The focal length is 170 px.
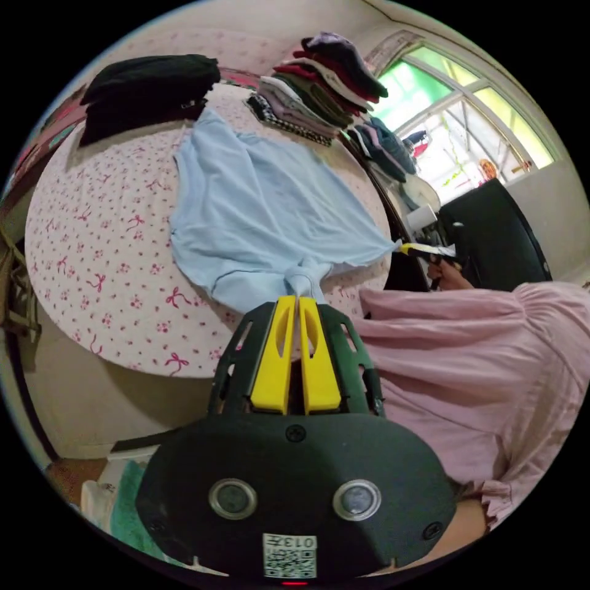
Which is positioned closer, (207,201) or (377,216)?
(207,201)

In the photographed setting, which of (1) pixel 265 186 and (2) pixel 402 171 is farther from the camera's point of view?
(2) pixel 402 171

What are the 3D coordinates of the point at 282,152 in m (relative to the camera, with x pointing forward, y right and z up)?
(0.359, -0.037, 0.389)

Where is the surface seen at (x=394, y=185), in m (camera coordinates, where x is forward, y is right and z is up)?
(0.807, 0.587, 0.689)

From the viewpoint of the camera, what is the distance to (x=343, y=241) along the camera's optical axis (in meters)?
0.372

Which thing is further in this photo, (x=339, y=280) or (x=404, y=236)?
(x=404, y=236)

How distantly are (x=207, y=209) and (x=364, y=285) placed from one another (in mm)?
348

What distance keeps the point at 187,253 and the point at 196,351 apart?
12.6 cm

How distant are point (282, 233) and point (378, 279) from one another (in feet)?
0.943

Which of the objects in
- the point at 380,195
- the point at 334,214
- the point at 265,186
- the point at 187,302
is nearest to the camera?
the point at 187,302

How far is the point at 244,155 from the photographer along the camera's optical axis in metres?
0.264

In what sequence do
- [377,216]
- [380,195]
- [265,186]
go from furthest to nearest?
[380,195] → [377,216] → [265,186]

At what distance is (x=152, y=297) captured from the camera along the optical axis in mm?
165

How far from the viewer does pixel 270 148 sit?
34.1 centimetres

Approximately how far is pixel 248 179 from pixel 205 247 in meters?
0.162

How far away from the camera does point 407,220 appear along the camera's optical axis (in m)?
0.695

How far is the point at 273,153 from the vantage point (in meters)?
0.339

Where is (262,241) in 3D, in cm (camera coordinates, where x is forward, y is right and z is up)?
(25.4, -5.2, 9.1)

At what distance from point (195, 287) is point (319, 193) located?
0.350 metres

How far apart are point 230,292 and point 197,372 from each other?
104 millimetres

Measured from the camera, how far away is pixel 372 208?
547 mm

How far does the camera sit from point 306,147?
435mm

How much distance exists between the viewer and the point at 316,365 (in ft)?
0.245
